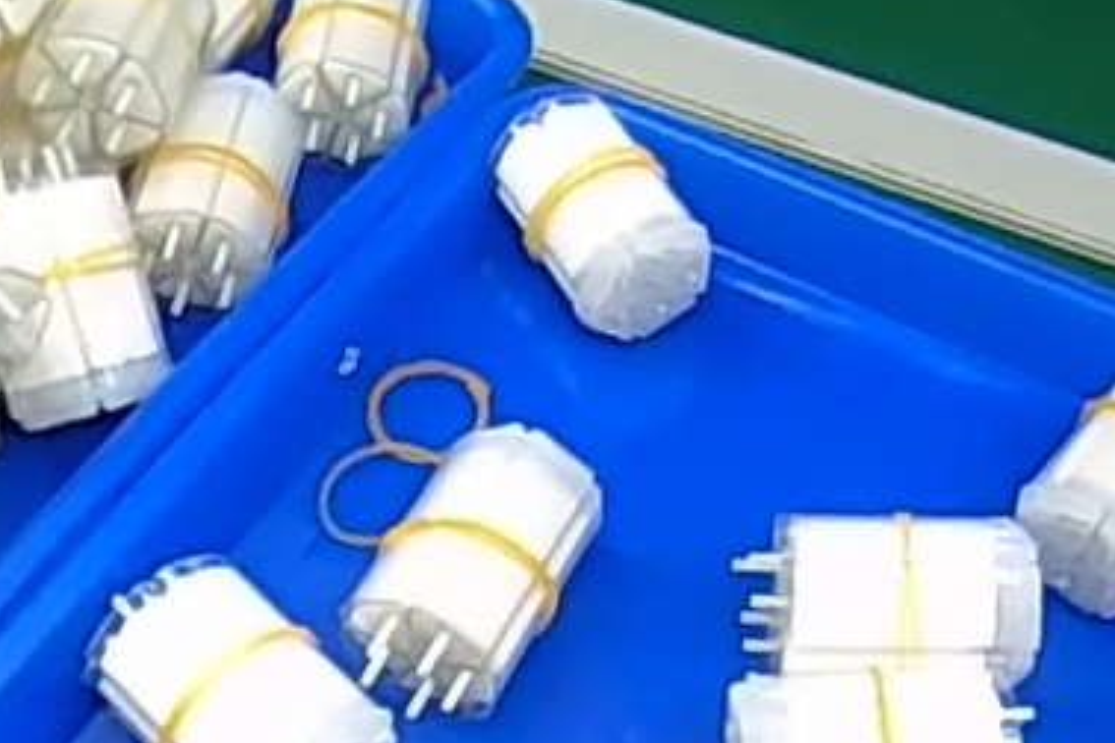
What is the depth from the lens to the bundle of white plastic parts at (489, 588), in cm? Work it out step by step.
Edge pixels: (580, 459), (408, 718)
True size parallel to the image plane: about 7.1 cm
Apparent size = sqrt((580 - 408)^2 + (718 - 459)^2) = 311 px
Focal length: about 1820 px
Distance = focal length * true size / apparent size = 1820 * 7.1 / 311 = 41.5 cm
